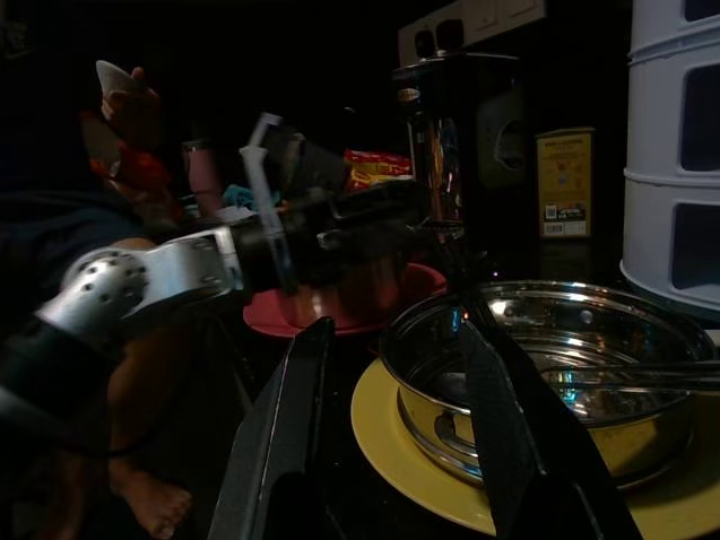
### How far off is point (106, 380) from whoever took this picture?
About 10.8 inches from the camera.

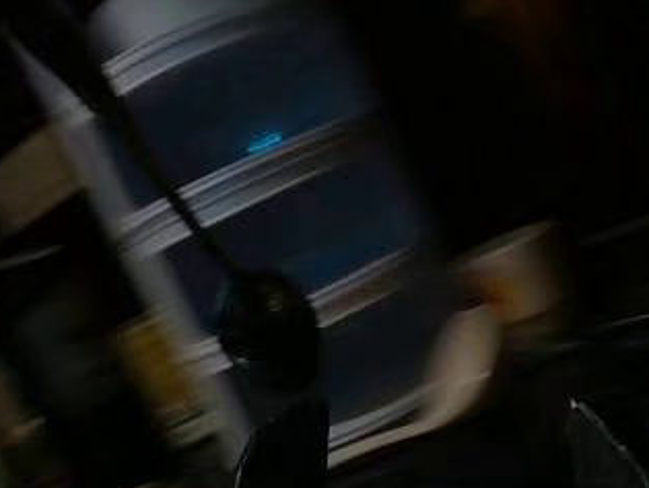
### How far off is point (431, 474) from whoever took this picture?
About 16.6 inches from the camera.

